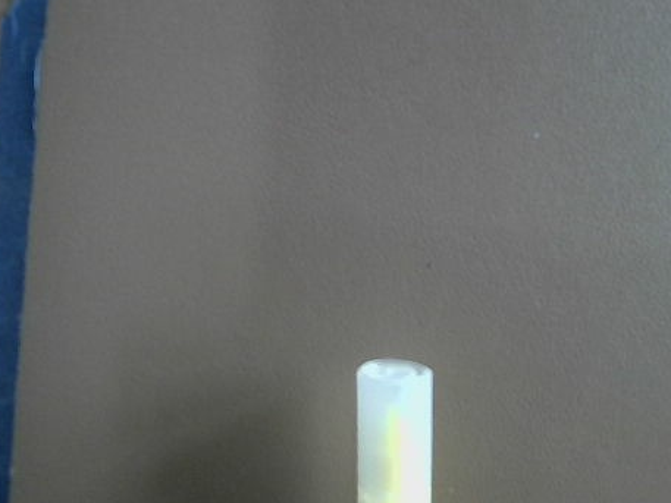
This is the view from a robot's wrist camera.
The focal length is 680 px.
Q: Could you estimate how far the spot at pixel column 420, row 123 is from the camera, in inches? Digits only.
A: 6.0
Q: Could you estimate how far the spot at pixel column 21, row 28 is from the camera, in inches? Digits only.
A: 5.9
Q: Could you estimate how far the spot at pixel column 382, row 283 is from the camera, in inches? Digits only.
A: 6.1
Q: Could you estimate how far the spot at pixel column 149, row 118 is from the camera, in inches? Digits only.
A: 6.0
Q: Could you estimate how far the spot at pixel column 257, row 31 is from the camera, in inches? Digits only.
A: 5.9
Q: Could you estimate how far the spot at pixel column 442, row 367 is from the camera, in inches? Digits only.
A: 6.2
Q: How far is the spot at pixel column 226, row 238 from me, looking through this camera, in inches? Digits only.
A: 6.1
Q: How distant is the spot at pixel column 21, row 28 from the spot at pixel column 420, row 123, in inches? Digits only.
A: 3.6
